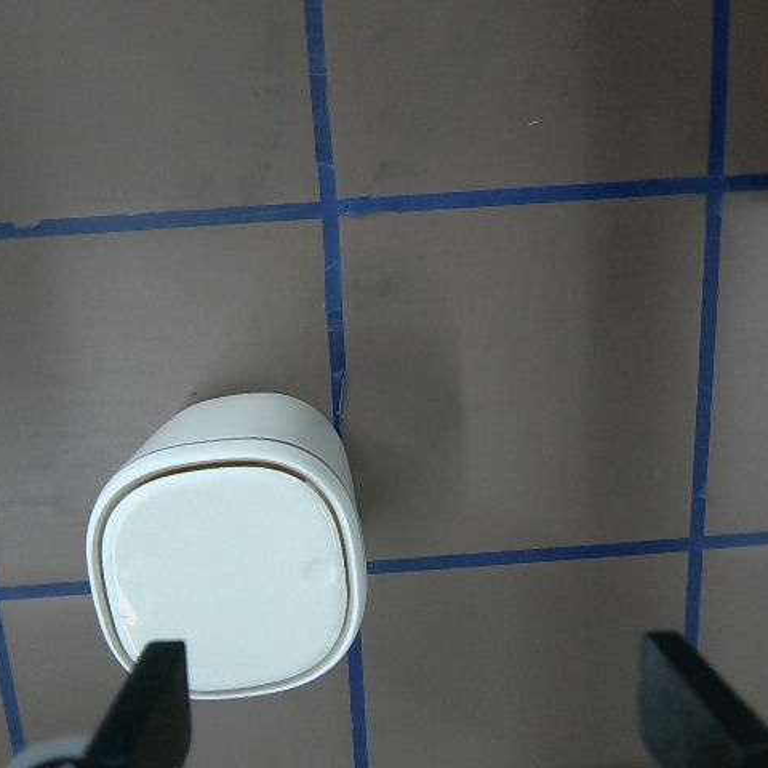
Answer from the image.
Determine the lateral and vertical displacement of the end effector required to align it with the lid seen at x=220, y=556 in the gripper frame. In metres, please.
0.07m to the left / 0.04m down
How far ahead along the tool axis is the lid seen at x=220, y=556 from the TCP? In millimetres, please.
179mm
